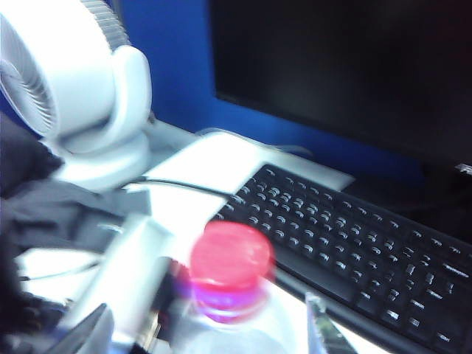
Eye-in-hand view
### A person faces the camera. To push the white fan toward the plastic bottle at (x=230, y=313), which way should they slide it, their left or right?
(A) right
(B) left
B

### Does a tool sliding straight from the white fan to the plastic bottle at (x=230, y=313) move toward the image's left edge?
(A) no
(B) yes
A

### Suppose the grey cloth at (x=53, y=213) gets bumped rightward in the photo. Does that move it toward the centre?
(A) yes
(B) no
A

